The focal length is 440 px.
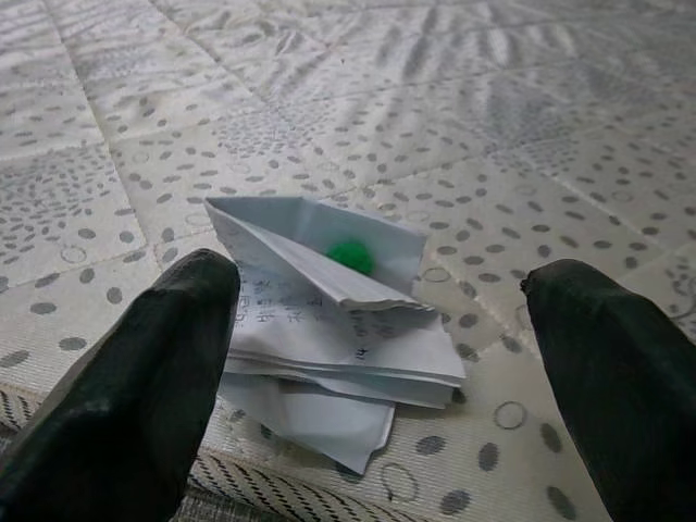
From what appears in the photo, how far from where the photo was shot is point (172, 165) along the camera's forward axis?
0.235 m

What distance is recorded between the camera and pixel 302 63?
355 millimetres

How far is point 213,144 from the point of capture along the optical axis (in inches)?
9.97

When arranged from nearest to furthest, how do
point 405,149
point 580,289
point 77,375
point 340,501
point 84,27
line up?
point 77,375 → point 580,289 → point 340,501 → point 405,149 → point 84,27

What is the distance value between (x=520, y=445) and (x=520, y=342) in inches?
1.56

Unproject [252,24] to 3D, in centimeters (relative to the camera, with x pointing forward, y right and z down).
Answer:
(42.7, -8.9, -22.6)

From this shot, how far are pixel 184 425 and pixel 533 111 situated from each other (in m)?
0.314

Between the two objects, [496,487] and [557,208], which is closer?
[496,487]

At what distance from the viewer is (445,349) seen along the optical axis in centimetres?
14.1

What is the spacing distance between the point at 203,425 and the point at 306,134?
0.213 meters

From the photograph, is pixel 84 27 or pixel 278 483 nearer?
pixel 278 483

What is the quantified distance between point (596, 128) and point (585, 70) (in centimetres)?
12.1

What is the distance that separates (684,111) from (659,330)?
0.354m

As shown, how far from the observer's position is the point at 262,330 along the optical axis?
135 millimetres

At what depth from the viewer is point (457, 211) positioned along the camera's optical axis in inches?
8.54

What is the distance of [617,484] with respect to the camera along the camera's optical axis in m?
0.070

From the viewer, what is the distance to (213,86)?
1.034 feet

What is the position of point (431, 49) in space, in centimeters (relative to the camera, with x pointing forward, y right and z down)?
(39.7, 7.8, -18.8)

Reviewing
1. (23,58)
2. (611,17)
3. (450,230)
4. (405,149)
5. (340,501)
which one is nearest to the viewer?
(340,501)

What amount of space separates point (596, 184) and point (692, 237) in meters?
0.052

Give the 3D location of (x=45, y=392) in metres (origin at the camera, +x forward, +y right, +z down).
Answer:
(0.138, -0.092, 0.041)

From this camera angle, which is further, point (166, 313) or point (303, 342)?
point (303, 342)

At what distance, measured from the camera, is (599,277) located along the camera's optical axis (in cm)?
8.5
